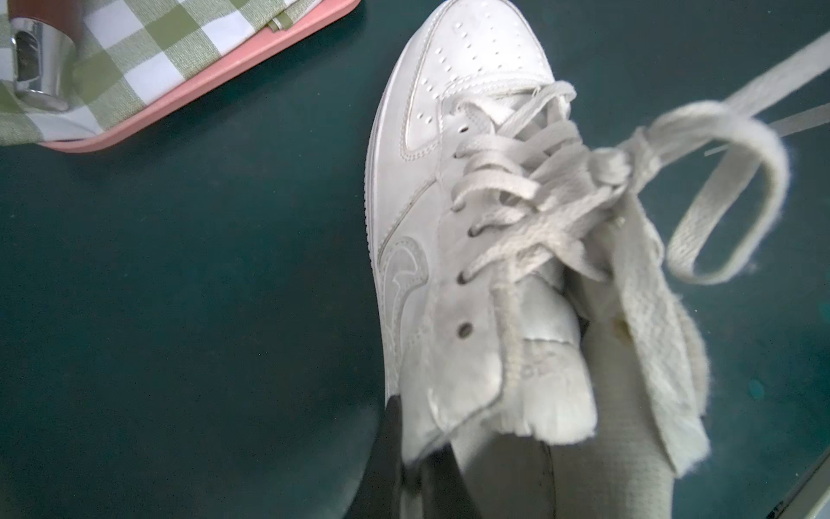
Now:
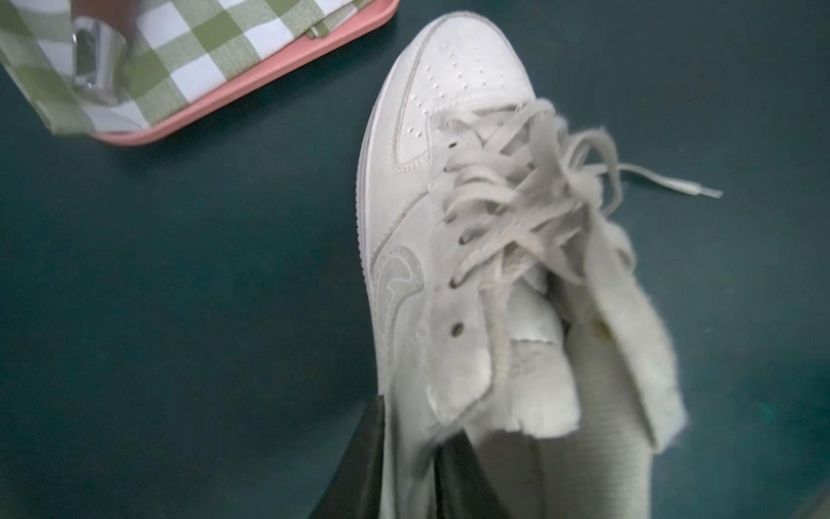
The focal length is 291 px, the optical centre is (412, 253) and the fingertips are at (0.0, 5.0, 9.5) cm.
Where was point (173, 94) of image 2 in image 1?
[128, 97]
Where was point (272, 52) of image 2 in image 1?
[232, 47]
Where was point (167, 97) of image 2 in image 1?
[121, 99]
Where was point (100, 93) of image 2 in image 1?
[46, 98]
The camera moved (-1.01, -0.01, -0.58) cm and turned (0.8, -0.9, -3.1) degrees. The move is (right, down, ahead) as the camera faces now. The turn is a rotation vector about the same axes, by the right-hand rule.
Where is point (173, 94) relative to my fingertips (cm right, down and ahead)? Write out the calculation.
In image 1: (128, 97)
Lens distortion: small
With the camera's turn undone = (128, 97) rotated by (-0.8, 0.9, 3.1) degrees = (147, 90)
Disparity in x = 147 - 173 = -26 px
Pixels from centre = 147 - 412 = -265 px
Depth = (focal length × move right - pixels from centre × move ahead) / disparity = (291 × (-1.01) - (-265) × (-0.58)) / (-26) = (-293.91 - 153.7) / (-26) = -447.61 / (-26) = 17.2 cm
Right of the camera ≈ -14.2 cm
Down from the camera ≈ -8.8 cm
Offset = (right, down, depth) - fingertips = (-14.2, -8.8, 17.2) - (0.0, 5.0, 9.5) = (-14.2, -13.8, 7.7) cm
Between the fingers? no
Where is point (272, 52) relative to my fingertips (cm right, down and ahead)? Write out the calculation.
In image 1: (232, 47)
Lens distortion: small, but non-square pixels can throw off triangulation
Estimated depth ≈ 17.7 cm
Right of the camera ≈ -8.6 cm
Down from the camera ≈ -11.5 cm
Offset = (right, down, depth) - fingertips = (-8.6, -11.5, 17.7) - (0.0, 5.0, 9.5) = (-8.6, -16.5, 8.2) cm
Between the fingers? no
